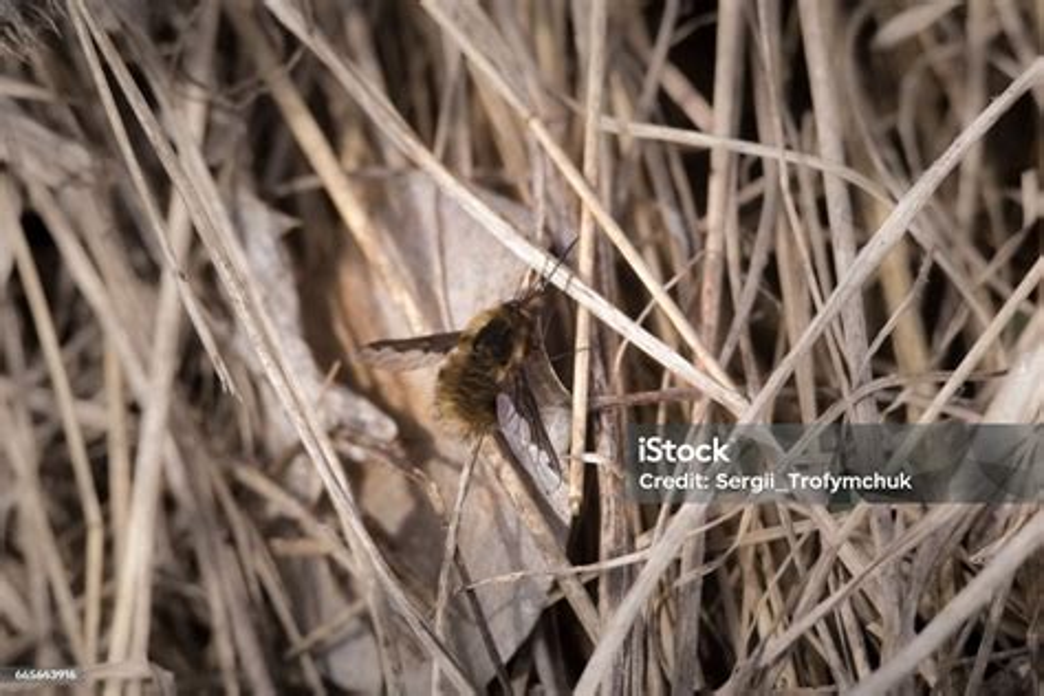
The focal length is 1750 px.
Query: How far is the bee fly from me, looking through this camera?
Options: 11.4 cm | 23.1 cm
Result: 11.4 cm
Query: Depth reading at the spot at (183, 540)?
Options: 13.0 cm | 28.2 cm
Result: 13.0 cm
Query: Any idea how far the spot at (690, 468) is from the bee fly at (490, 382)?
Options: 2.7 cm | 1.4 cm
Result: 1.4 cm
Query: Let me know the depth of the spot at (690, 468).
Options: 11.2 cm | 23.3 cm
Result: 11.2 cm
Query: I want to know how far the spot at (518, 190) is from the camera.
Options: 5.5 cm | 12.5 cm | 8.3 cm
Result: 12.5 cm
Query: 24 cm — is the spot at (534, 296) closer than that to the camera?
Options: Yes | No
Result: Yes
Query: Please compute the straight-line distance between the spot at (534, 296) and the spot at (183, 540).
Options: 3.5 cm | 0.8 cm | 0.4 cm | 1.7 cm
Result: 3.5 cm
